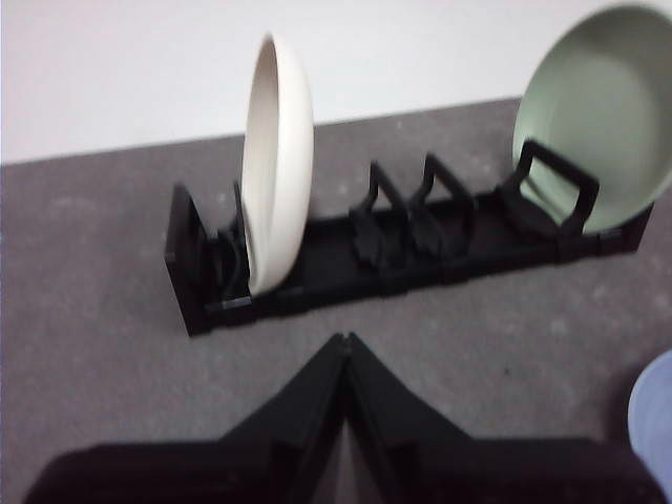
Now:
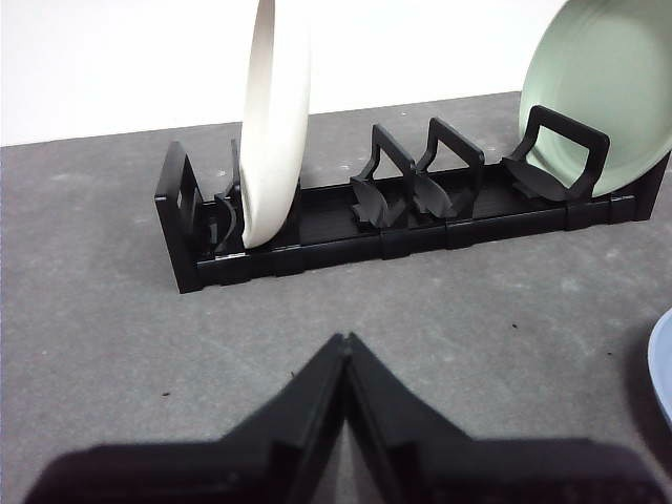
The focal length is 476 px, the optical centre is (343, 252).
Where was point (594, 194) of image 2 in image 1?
[584, 232]
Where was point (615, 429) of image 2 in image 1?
hidden
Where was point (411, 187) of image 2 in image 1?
[408, 231]
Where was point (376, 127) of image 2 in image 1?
[375, 164]
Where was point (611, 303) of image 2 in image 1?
[597, 347]
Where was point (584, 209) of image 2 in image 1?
[574, 245]
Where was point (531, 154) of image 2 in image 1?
[525, 182]
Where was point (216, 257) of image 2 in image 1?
[223, 301]
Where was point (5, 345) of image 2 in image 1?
[27, 396]
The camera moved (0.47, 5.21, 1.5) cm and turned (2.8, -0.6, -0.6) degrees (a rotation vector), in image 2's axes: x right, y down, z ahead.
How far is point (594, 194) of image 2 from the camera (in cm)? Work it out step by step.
In image 1: (584, 232)
Lens distortion: small
With the camera's turn undone = (584, 232) rotated by (-2.8, 0.6, 0.6) degrees = (590, 258)
Parallax in y = 258 - 194 = 64 px
Pixels from centre = 258 - 252 = 6 px
Depth = (focal length * move down - pixels from centre * move ahead) / parallax = (476 * 5.21 - 6 * 1.5) / 64 = (2479.96 - 9) / 64 = 2470.96 / 64 = 38.6 cm
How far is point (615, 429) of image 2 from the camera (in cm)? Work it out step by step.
In image 1: hidden, so can't triangulate
Depth ~ 23.9 cm
